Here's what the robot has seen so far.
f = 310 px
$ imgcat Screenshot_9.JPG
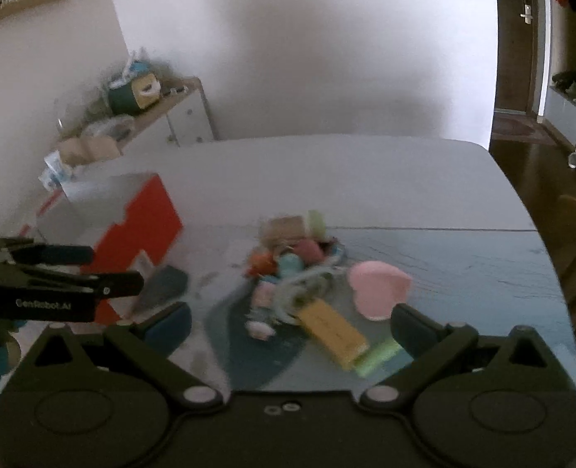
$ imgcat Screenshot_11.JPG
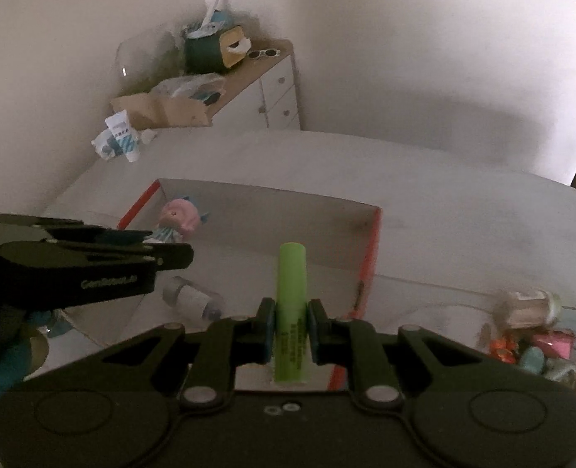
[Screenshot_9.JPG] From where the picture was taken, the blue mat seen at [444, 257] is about 13.7 in away.
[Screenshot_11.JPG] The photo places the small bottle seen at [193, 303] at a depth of 12.4 in.
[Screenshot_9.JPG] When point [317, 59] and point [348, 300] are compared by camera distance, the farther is point [317, 59].
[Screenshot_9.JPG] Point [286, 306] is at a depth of 12.1 in.
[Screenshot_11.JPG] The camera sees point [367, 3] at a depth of 32.4 in.
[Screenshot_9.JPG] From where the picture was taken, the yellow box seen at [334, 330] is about 10.8 in away.
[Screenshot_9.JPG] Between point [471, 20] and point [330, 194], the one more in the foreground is point [330, 194].
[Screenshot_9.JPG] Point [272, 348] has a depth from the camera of 12.0 in.
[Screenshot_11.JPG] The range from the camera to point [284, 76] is 40.2 in.
